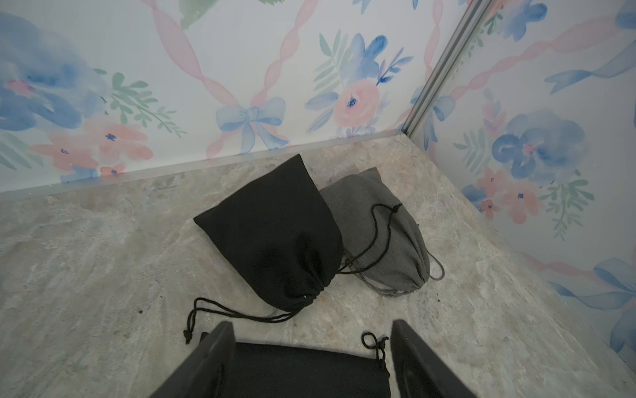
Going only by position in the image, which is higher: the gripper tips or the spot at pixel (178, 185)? The spot at pixel (178, 185)
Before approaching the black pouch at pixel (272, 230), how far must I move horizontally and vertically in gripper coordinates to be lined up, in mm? left: 54, then down: 77
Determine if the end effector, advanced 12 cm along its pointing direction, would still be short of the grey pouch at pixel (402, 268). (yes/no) Yes
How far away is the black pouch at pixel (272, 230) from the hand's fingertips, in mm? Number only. 211
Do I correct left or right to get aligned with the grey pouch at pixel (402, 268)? right
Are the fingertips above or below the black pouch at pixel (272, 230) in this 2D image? Below
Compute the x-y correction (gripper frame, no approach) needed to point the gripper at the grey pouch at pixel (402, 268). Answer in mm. right: 140, then down: 155
